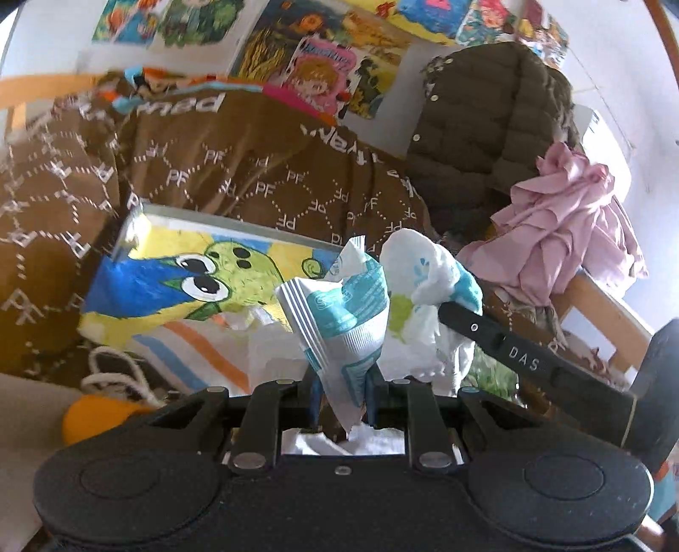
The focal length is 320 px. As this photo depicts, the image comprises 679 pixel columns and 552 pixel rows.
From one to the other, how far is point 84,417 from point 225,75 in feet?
3.437

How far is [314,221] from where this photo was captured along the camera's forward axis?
0.535m

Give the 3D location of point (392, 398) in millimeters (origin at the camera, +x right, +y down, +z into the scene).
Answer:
(16, 35, 99)

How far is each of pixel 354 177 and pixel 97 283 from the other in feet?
1.707

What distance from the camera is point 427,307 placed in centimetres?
22.5

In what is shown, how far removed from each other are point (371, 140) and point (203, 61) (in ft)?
2.191

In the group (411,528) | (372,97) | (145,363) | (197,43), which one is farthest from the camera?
(372,97)

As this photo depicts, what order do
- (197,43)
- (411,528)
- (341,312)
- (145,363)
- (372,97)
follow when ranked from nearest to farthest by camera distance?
(411,528), (341,312), (145,363), (197,43), (372,97)

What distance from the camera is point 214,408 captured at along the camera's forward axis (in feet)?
0.268

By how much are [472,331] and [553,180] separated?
1.989ft

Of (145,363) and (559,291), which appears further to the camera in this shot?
(559,291)

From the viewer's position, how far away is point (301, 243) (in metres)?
0.483

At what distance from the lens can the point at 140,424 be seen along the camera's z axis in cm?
6.5

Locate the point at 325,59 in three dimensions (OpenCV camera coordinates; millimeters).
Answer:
(-60, -775, 848)

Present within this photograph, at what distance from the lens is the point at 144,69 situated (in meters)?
0.595

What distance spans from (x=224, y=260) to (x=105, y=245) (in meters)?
0.159

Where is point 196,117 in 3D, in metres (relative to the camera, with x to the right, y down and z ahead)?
(-0.271, -0.322, 0.475)

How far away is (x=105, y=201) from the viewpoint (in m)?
0.316

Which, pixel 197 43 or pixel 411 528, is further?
pixel 197 43

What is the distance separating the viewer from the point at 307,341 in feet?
0.401

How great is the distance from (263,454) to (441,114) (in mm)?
939

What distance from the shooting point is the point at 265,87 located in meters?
0.600

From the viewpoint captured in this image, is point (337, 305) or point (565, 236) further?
point (565, 236)
